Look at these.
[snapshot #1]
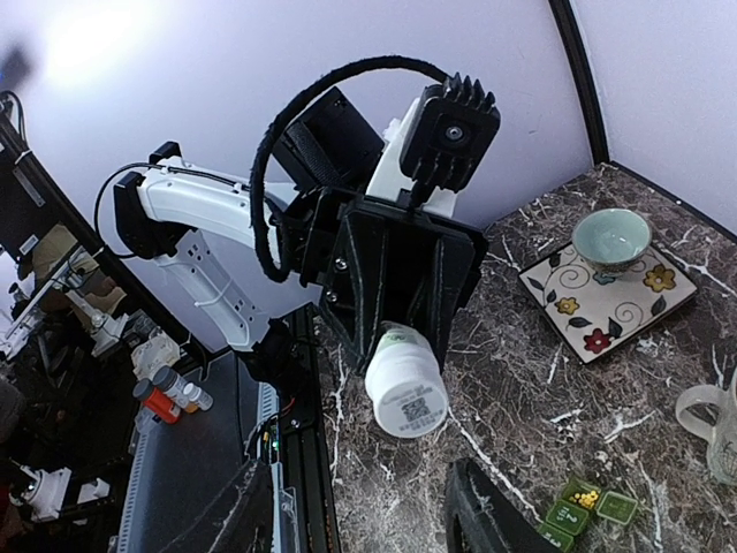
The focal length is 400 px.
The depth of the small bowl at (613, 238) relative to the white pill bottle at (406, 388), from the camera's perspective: farther.
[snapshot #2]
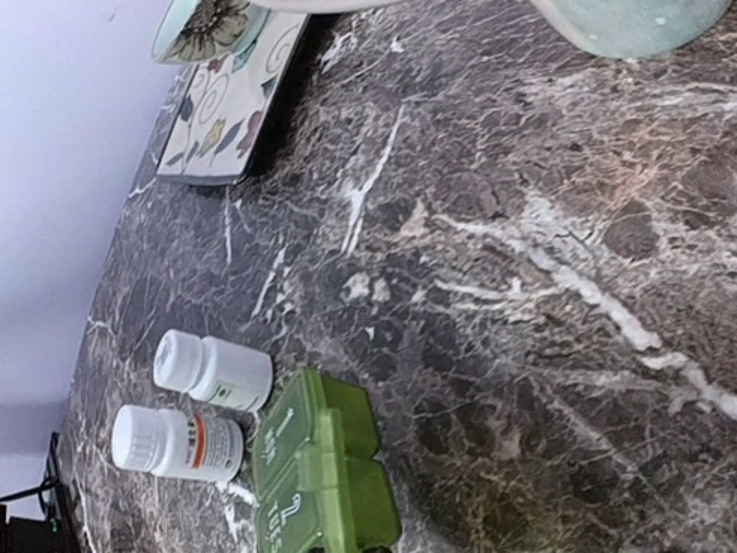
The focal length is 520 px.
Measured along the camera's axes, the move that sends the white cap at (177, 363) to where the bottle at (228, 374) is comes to 19 millimetres right, 6 millimetres down and 12 millimetres forward.
